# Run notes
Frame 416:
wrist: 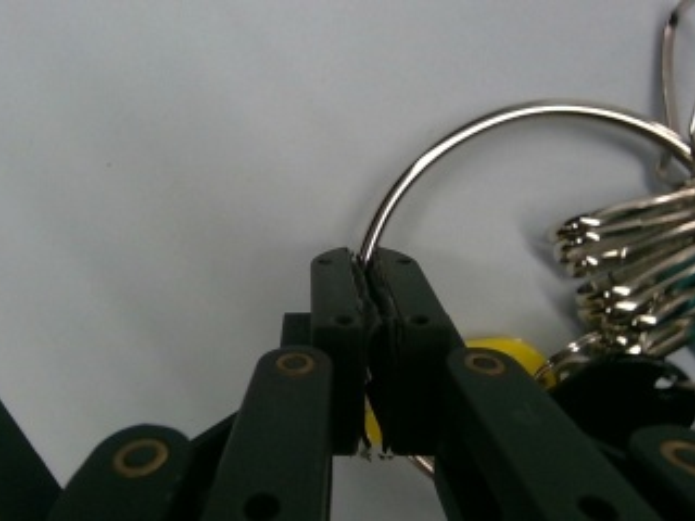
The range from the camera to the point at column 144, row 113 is 117 millimetres.
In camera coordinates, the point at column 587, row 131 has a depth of 109 millimetres.
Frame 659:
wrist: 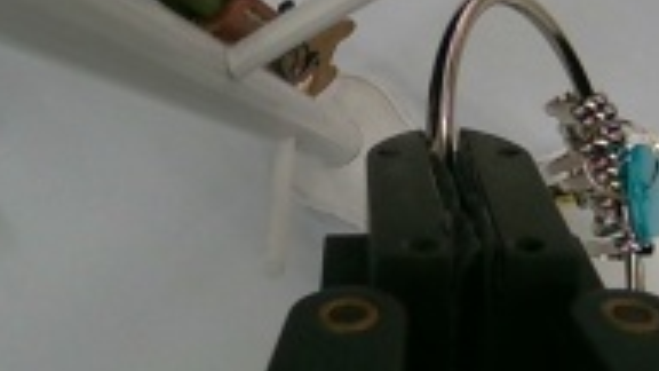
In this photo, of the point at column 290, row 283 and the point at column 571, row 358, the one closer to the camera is the point at column 571, row 358.
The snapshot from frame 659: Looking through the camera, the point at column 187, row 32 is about 163 millimetres away.
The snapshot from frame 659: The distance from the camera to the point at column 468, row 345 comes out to 87 millimetres.
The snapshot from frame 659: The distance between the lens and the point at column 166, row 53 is 156 millimetres.
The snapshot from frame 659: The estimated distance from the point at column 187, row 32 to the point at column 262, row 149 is 165 millimetres.
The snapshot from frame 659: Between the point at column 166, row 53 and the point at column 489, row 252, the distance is 95 millimetres.
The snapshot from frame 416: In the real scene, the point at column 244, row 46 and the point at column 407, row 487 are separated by 109 millimetres, point to point.
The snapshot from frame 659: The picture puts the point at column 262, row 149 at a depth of 327 millimetres.
